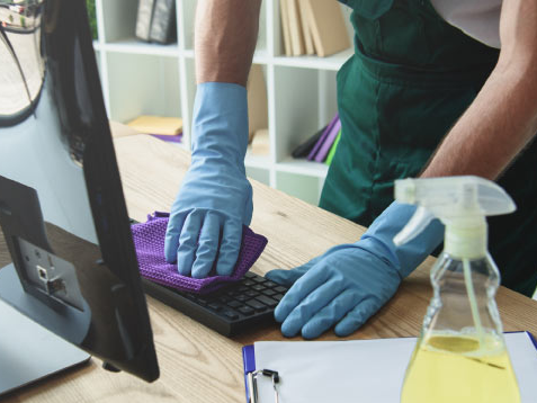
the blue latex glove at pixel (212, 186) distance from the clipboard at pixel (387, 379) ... 0.45 m
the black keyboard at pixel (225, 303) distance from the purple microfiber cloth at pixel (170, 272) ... 0.09 m
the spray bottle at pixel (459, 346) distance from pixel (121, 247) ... 0.29 m
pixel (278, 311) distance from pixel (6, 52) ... 0.46 m
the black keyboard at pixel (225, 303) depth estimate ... 1.35 m
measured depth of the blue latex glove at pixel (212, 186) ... 1.58 m
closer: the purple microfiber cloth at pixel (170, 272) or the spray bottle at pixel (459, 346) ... the spray bottle
